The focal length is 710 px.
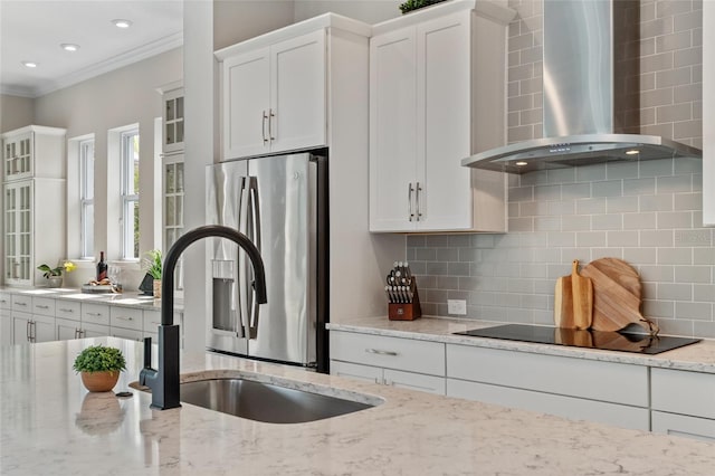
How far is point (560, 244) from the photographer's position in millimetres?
3385

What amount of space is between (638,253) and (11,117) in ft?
24.5

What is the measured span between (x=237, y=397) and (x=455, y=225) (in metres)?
1.63

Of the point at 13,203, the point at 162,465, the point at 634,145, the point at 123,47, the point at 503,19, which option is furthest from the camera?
the point at 13,203

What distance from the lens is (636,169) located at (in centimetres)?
312

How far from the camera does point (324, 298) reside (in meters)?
3.69

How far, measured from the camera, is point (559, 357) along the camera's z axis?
2.69m

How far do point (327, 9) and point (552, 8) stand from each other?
5.81 ft

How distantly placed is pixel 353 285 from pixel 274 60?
1320 millimetres

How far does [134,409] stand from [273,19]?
11.4ft

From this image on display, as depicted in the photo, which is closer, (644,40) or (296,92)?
(644,40)

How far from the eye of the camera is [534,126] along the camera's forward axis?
11.5 feet

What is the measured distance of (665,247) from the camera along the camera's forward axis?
3031 mm

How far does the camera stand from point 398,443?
1339 mm

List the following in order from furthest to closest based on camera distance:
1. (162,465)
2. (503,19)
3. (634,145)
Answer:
(503,19) → (634,145) → (162,465)

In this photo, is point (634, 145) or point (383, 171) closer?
point (634, 145)

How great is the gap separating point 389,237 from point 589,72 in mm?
1446

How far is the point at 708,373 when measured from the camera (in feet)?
7.60

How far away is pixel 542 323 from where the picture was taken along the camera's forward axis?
346cm

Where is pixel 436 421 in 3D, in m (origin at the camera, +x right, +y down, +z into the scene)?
(0.17, 0.39, 1.50)

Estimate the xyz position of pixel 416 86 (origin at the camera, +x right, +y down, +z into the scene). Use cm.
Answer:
(30, -77, 362)

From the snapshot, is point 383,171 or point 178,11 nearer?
point 383,171

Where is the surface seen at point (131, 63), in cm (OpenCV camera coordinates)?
(-217, -168, 683)
